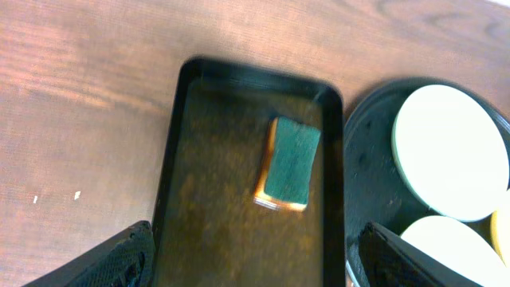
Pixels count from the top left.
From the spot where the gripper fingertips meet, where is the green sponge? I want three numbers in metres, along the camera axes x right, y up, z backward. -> [0.027, -0.015, -0.171]
